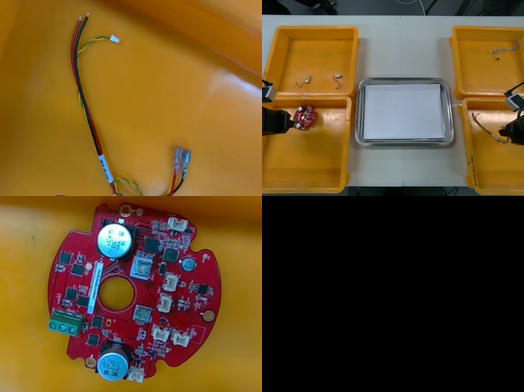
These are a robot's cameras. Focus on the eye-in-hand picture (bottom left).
Question: For a two-finger grasp, how wide is the circuit board near (133, 302)? No need to be exact. Answer in a sentence.
Answer: I'd estimate 9 cm.

Question: i need the depth for the circuit board near (133, 302)
No need to be exact. Answer in a sentence.
Answer: That's 16 cm.

